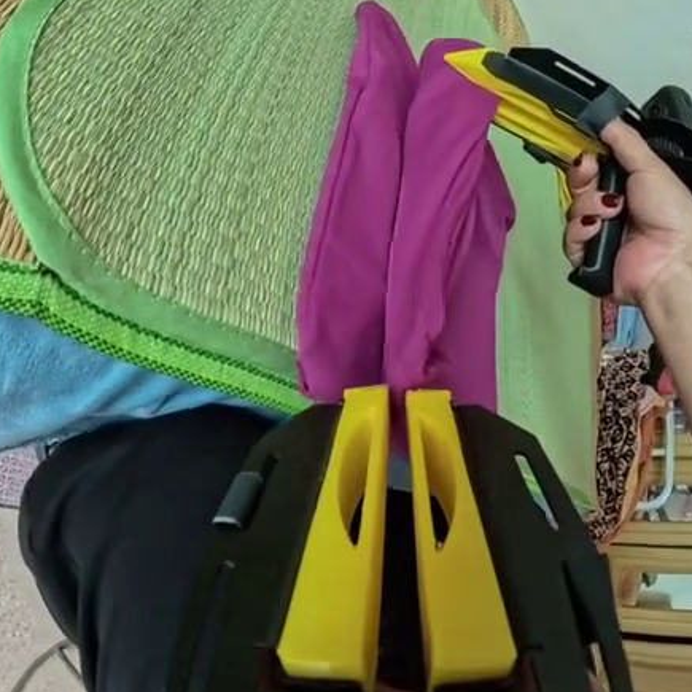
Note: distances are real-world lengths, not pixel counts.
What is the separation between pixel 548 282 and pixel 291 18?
792 millimetres

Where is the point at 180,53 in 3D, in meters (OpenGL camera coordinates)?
(-0.108, 0.186, -0.245)

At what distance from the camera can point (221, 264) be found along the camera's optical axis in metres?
0.250

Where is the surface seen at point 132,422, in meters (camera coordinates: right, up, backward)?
(-0.147, -0.048, -0.287)

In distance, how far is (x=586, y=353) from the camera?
4.381 feet

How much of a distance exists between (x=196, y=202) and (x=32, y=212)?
9.5cm

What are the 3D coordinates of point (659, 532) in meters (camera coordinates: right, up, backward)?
(1.614, -0.925, -1.801)

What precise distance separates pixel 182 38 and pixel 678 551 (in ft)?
8.557

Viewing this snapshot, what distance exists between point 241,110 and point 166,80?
5.9cm

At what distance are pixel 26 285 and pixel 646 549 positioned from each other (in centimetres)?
258.6

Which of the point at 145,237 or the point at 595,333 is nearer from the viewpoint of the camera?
the point at 145,237

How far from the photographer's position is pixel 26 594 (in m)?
0.664

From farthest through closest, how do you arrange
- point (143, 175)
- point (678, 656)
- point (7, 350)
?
point (678, 656), point (143, 175), point (7, 350)

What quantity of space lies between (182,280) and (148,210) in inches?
1.62

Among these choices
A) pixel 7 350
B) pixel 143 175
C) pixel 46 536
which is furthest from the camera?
pixel 46 536

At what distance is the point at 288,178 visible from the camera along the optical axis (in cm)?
30.9

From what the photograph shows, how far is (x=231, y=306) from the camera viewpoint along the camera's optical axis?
25.0cm

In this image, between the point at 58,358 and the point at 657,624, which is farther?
the point at 657,624

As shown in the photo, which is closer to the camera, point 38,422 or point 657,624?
point 38,422

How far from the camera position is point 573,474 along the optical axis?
1.003m

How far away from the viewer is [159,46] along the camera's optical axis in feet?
0.760

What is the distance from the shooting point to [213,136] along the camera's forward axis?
10.28 inches

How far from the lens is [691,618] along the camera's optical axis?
58.56 inches
